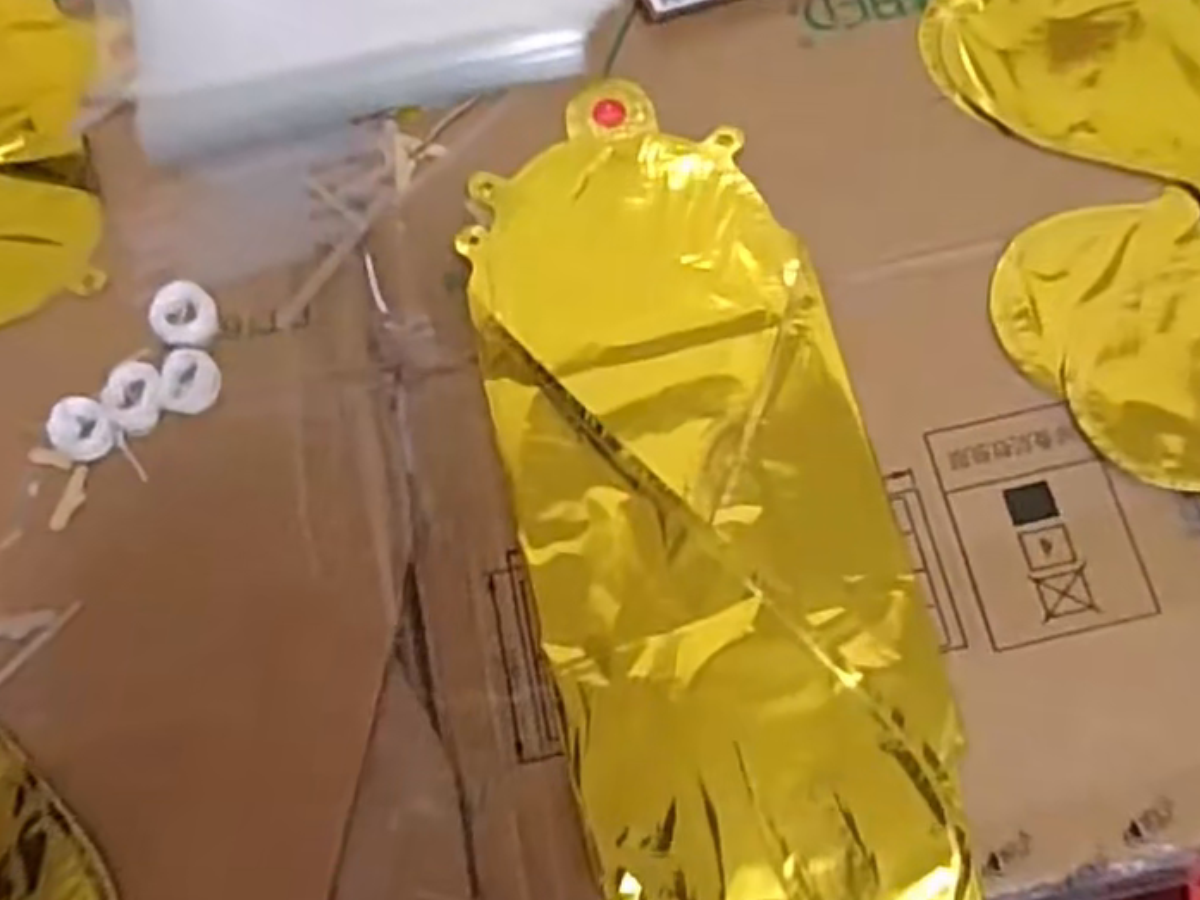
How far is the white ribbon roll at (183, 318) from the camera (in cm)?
45.3
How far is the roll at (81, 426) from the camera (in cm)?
43.4
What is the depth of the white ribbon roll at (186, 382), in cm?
43.9
